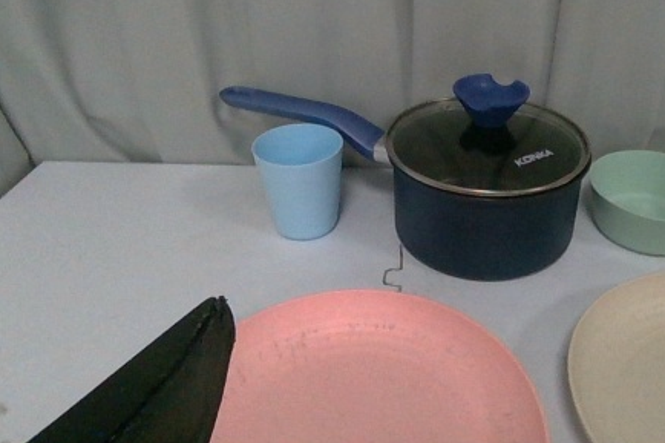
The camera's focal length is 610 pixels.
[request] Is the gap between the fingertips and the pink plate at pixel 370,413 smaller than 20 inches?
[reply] Yes
